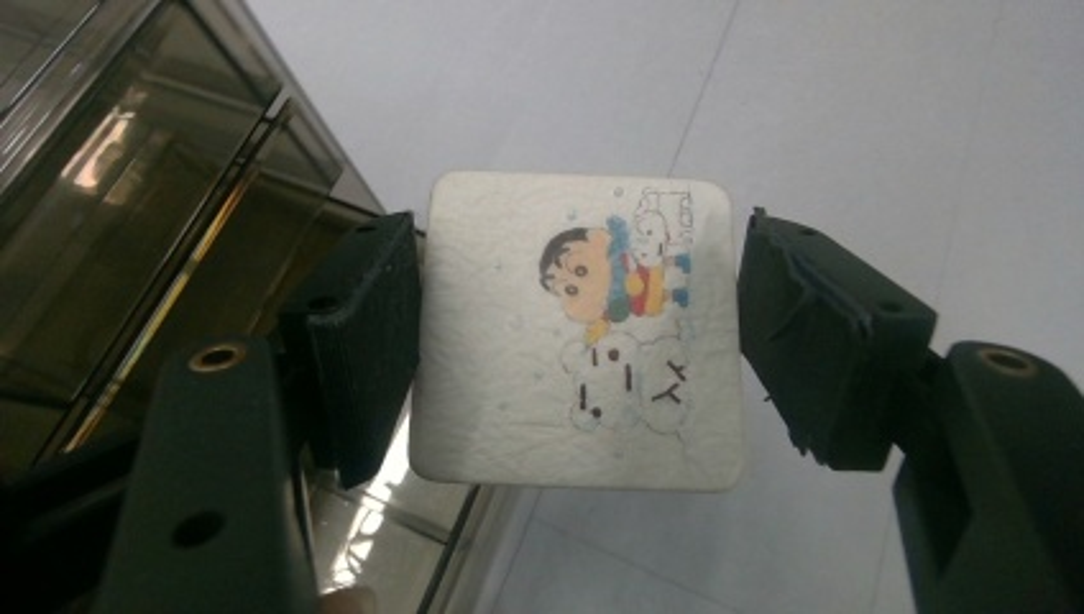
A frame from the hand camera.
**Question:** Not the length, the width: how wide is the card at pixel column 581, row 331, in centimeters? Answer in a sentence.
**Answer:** The card at pixel column 581, row 331 has a width of 5cm.

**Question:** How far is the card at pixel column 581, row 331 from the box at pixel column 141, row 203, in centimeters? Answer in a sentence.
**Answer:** The distance from the card at pixel column 581, row 331 to the box at pixel column 141, row 203 is 9cm.

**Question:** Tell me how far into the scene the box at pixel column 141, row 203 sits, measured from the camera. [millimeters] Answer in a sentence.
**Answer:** The camera sees the box at pixel column 141, row 203 at a depth of 108mm.

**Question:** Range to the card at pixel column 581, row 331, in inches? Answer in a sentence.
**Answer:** The range from the camera to the card at pixel column 581, row 331 is 3in.

